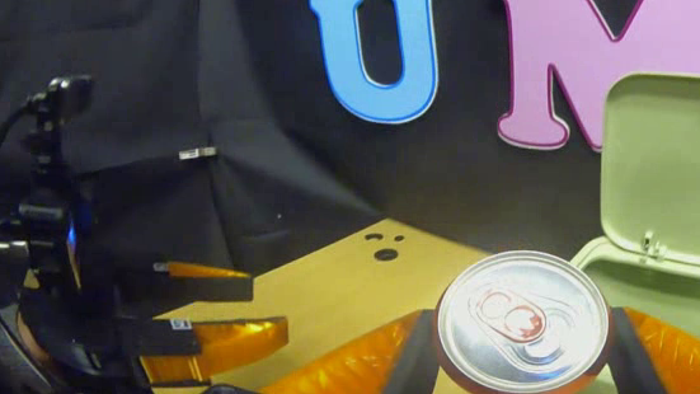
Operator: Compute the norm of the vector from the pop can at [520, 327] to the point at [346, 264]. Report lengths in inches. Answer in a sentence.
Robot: The distance separating the pop can at [520, 327] and the point at [346, 264] is roughly 29.7 inches.
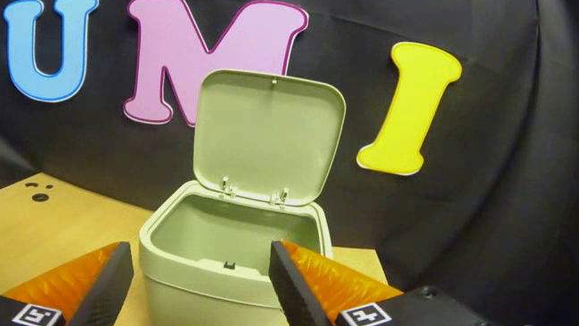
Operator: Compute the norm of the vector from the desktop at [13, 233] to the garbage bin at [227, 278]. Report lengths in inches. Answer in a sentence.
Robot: The distance separating the desktop at [13, 233] and the garbage bin at [227, 278] is roughly 22.8 inches.
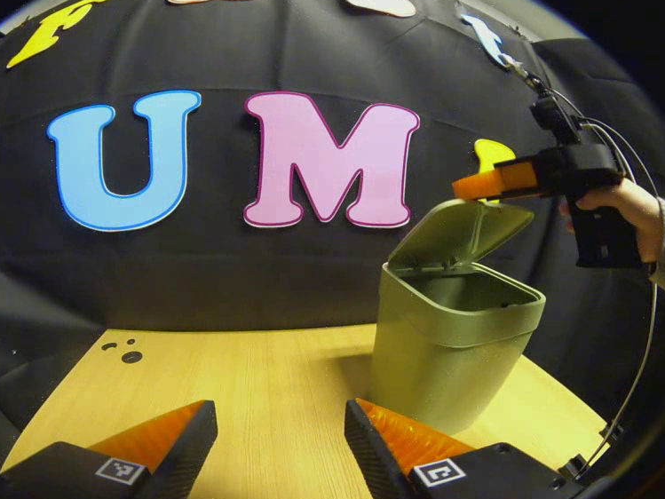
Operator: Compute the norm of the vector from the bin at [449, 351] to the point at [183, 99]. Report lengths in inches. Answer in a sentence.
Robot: The distance separating the bin at [449, 351] and the point at [183, 99] is roughly 22.9 inches.
